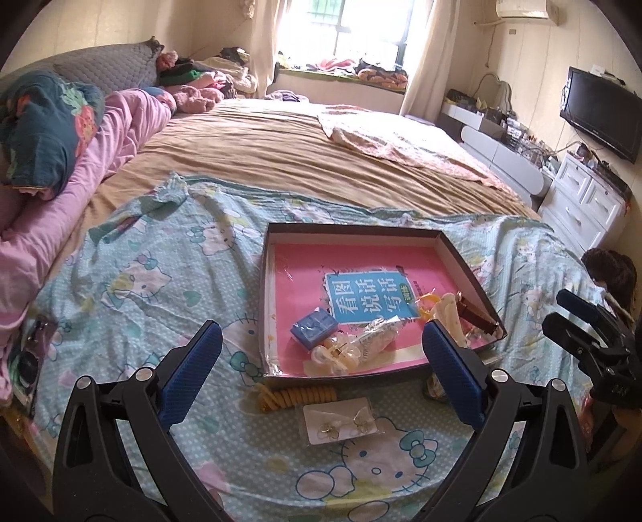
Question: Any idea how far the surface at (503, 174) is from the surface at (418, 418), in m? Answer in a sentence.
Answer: The distance from the surface at (503, 174) to the surface at (418, 418) is 1.993 metres.

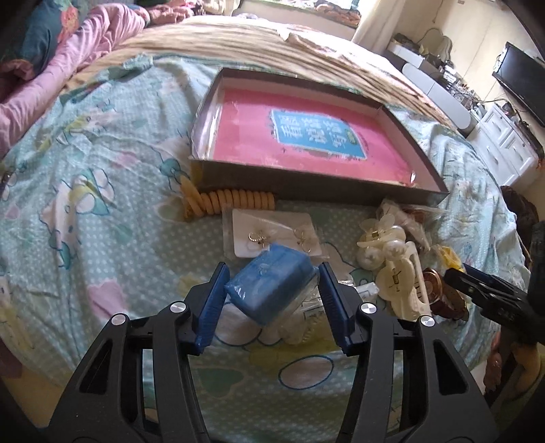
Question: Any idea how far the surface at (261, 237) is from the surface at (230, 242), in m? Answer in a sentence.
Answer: The distance from the surface at (261, 237) to the surface at (230, 242) is 0.022 metres.

